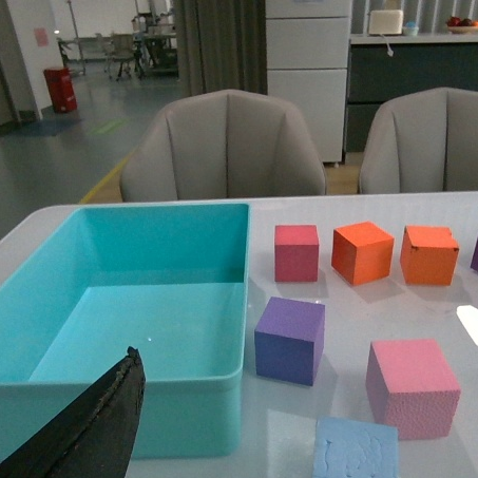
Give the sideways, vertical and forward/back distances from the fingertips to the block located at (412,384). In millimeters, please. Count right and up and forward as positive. (110, -188, 166)
